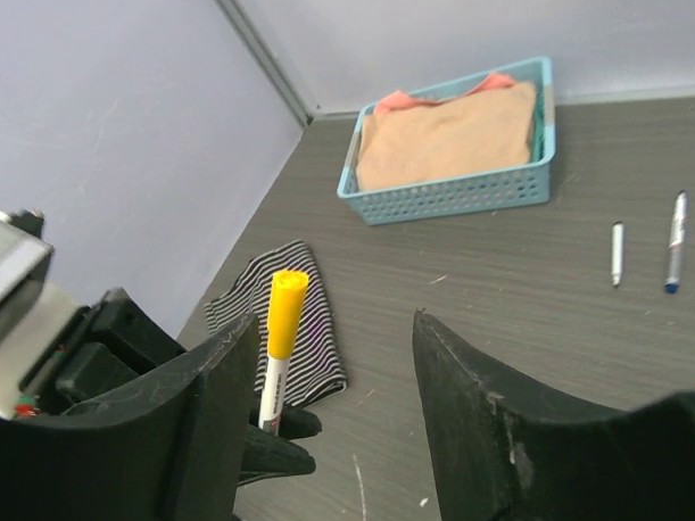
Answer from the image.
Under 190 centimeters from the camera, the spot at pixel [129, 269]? yep
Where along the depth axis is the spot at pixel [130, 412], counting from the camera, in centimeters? The camera is 7 centimeters from the spot at pixel [130, 412].
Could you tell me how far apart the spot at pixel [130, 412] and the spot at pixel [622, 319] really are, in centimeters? It's about 52 centimeters.
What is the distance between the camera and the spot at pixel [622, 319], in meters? Looks like 0.47 meters.
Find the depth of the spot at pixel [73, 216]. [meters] The depth is 0.67 meters.
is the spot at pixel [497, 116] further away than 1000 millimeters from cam nope
